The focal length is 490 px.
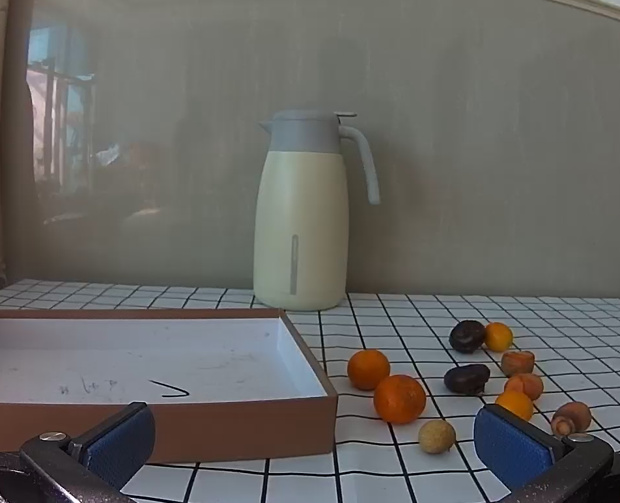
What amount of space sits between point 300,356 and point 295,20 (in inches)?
22.60

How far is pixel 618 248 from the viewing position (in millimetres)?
803

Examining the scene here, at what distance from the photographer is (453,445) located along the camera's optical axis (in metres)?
0.338

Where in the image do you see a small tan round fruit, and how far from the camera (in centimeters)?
[436, 436], 32.2 centimeters

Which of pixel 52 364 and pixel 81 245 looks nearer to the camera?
pixel 52 364

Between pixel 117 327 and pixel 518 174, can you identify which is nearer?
pixel 117 327

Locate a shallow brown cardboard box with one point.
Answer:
[213, 429]

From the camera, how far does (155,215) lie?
2.602 ft

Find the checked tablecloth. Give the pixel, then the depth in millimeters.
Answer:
[610,336], 588 millimeters

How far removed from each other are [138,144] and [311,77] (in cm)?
30.8

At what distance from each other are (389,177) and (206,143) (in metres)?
0.303

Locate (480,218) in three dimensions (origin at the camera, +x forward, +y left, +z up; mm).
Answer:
(795, -289, 59)

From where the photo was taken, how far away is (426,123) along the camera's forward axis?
772 millimetres

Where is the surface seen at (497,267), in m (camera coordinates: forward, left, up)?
(0.807, -0.327, -0.025)

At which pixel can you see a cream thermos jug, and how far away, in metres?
[302,212], 0.649 metres

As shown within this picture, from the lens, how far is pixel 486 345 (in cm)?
54.3

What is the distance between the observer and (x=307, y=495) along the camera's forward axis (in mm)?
279

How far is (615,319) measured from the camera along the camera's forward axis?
2.173 feet

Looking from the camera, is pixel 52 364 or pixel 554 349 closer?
pixel 52 364

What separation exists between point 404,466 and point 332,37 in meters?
0.668

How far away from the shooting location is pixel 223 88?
2.501 feet
